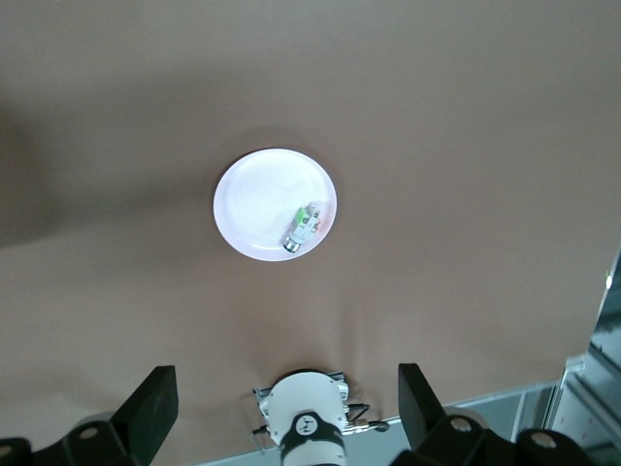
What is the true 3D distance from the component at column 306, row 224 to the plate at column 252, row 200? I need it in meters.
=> 0.088
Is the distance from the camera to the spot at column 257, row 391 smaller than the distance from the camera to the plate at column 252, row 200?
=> No.
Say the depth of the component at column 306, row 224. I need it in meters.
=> 0.571
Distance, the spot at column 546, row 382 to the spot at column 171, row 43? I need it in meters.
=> 1.069
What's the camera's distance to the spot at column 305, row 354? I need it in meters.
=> 0.745
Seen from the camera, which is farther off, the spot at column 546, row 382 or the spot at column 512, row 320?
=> spot at column 546, row 382
